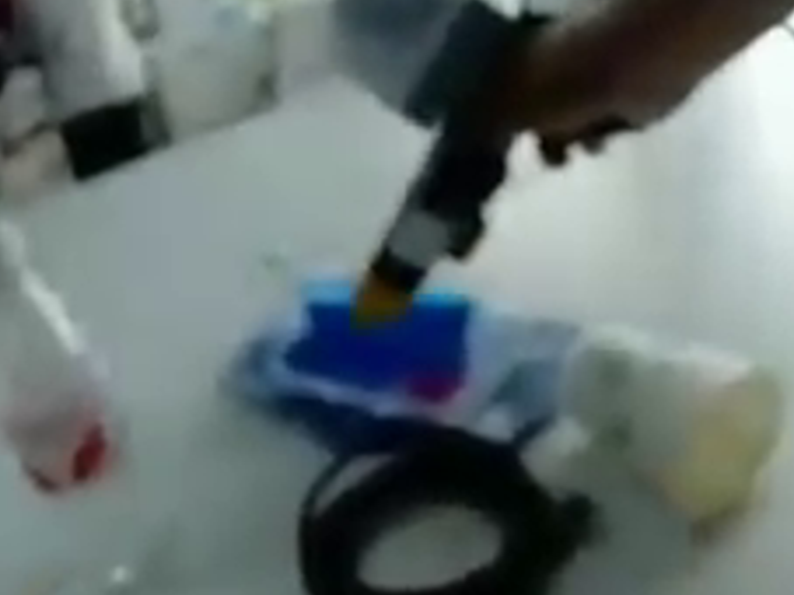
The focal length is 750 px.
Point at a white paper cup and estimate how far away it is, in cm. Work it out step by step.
Location: (690, 411)
Endpoints: (630, 460), (722, 355)
Span in pixels = sqrt((722 - 630)^2 + (460 - 355)^2) = 140 px
Actual span: about 5.7 cm
Distance from the camera = focal length * actual span / span in pixels = 750 * 5.7 / 140 = 30.5 cm
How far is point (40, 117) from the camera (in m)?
2.441
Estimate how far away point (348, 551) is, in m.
0.312
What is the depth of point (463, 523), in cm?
32.4
